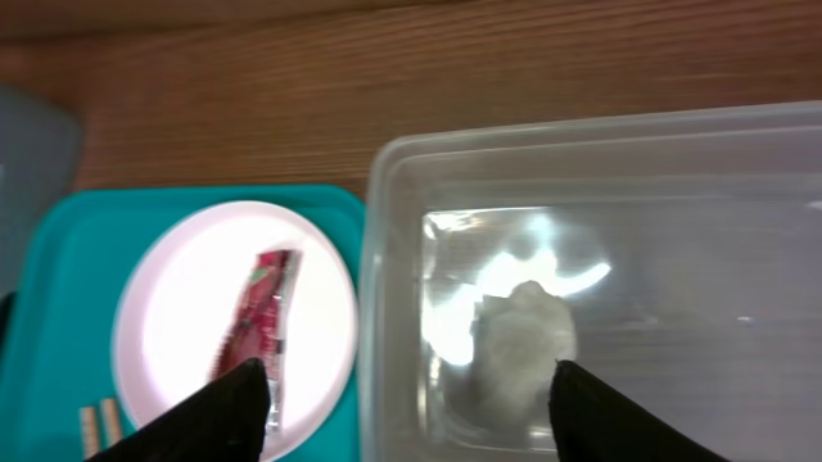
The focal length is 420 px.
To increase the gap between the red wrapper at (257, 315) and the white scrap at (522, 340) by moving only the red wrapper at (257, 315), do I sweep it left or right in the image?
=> left
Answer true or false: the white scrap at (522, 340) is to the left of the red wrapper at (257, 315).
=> false
